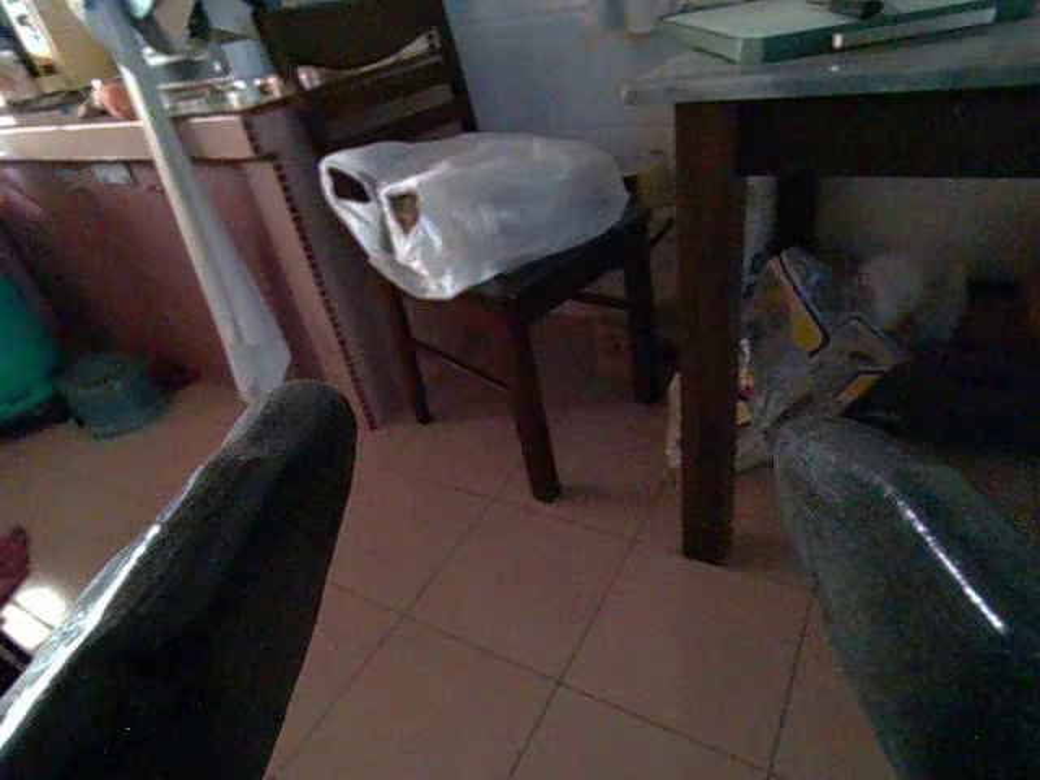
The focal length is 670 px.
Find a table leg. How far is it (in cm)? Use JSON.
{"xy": [709, 215], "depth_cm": 70.0}
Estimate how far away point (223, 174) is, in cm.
119.7
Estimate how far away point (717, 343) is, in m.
0.79
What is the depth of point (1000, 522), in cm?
6.8
